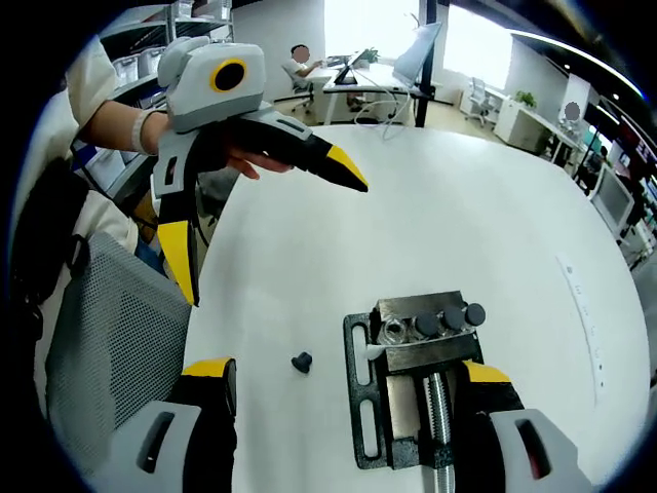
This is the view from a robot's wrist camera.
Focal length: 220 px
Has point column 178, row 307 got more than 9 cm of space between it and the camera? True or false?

True.

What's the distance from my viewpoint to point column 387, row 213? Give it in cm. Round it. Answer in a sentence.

Seen from the camera, point column 387, row 213 lies at a depth of 29 cm.

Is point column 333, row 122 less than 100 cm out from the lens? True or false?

False.

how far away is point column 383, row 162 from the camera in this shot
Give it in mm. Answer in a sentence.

The distance from the camera to point column 383, row 162 is 377 mm.

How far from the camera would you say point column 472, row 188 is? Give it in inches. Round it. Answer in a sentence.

The z-distance from the camera to point column 472, row 188 is 13 in.

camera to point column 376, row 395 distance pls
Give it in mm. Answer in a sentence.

Seen from the camera, point column 376, row 395 lies at a depth of 159 mm.

